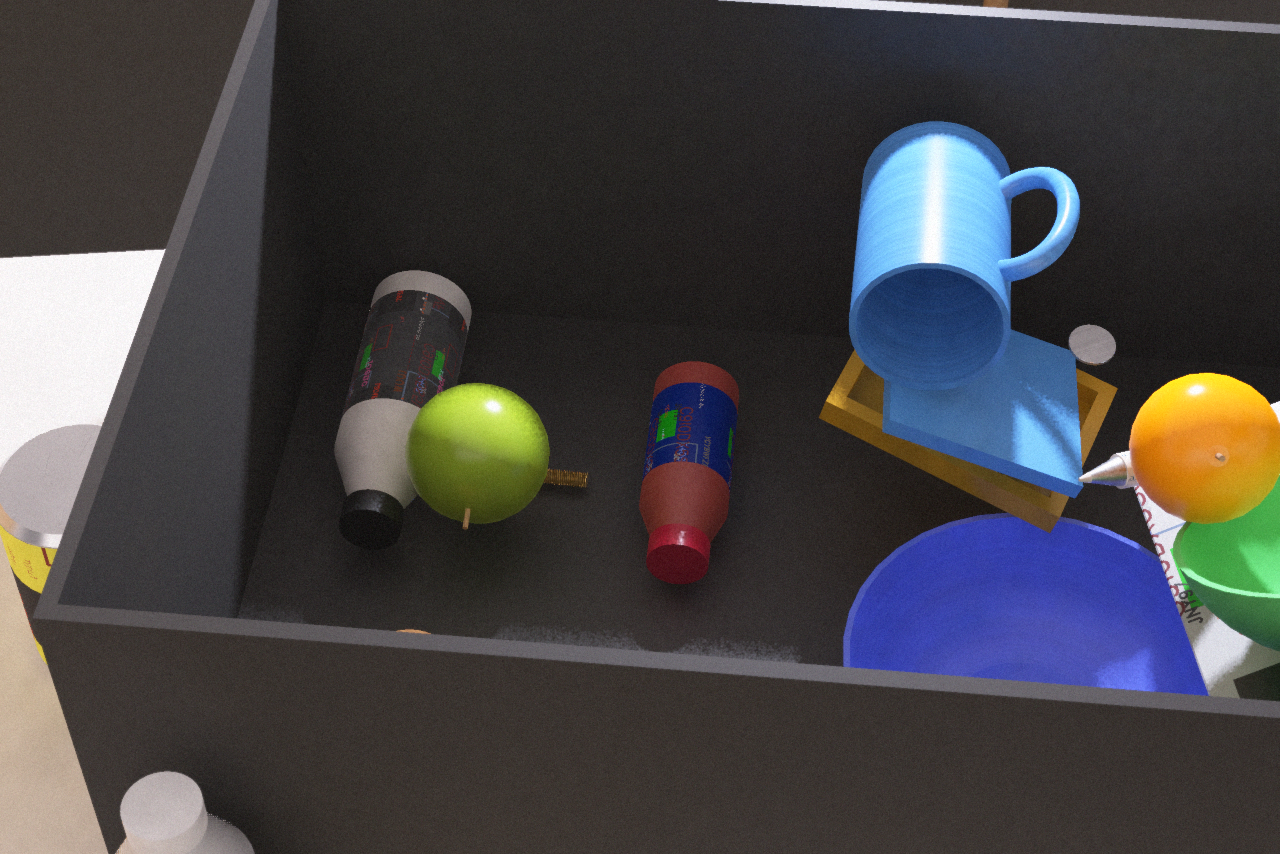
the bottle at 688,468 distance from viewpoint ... 1084 mm
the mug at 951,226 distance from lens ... 992 mm
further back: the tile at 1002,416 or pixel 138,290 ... pixel 138,290
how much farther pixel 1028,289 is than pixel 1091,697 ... 391 mm
